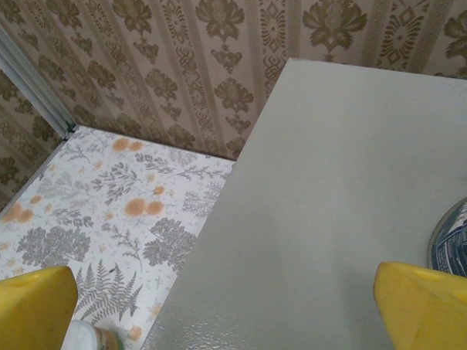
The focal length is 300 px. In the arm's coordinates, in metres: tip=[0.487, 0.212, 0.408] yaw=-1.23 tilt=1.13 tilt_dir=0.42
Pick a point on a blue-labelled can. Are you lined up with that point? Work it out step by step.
Blue-labelled can: at (451, 246)
Going straight down, the gripper lands at: (241, 311)
Gap right in the image ≈ 0.087 m
Gap up in the image ≈ 0.018 m
Image right, in the arm's axes = (cos(yaw), sin(yaw)) = (cos(-1.23), sin(-1.23)) = (0.334, -0.942)
Image up, in the arm's axes = (-sin(yaw), cos(yaw)) = (0.942, 0.334)
Move = gap right × image right + gap up × image up = 0.087 × (0.334, -0.942) + 0.018 × (0.942, 0.334) = (0.046, -0.076) m
Goal = tip + move = (0.487, 0.212) + (0.046, -0.076) = (0.533, 0.136) m
Distance to move = √(0.046² + (-0.076)²) = 0.089 m
Lined up (within 0.02 m)? 0.089 ≥ 0.02, so no
